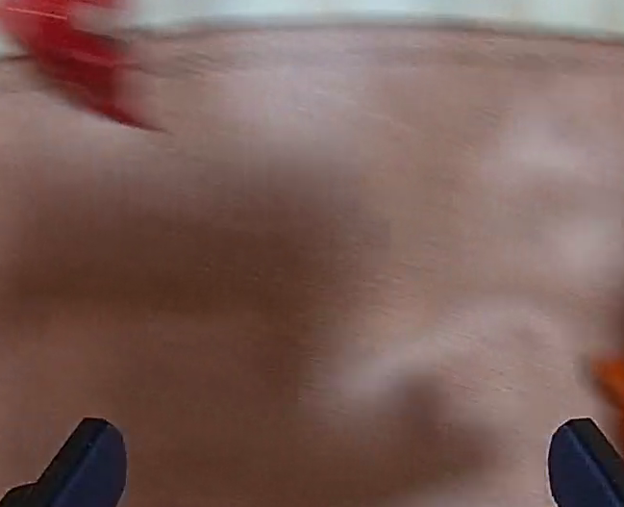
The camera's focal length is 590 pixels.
Question: Quick one: depth of the spot at pixel (105, 83), in cm?
Answer: 15.0 cm.

Question: Quick one: depth of the spot at pixel (388, 18), in cm?
Answer: 15.0 cm.

Question: Quick one: depth of the spot at pixel (412, 34), in cm?
Answer: 15.2 cm.

Question: Quick one: depth of the spot at pixel (167, 364), in cm?
Answer: 15.9 cm.

Question: Quick one: depth of the spot at pixel (363, 400), in cm?
Answer: 16.3 cm.

